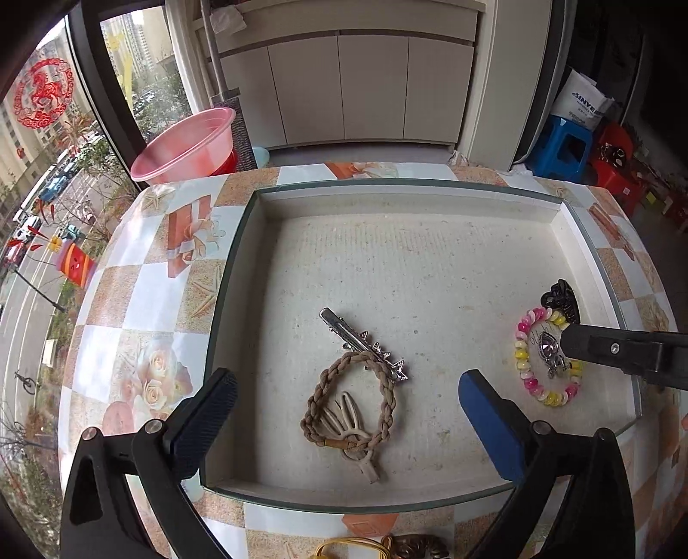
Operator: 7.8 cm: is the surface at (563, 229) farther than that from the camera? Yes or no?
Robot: yes
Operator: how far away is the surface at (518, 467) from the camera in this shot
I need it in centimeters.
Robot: 5.3 cm
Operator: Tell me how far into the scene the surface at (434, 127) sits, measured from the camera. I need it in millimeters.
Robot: 1070 mm
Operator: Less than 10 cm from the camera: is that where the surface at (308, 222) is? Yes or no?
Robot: no
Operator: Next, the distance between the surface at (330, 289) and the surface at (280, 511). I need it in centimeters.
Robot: 15.1 cm
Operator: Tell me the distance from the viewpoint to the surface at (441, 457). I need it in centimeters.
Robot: 12.5 cm
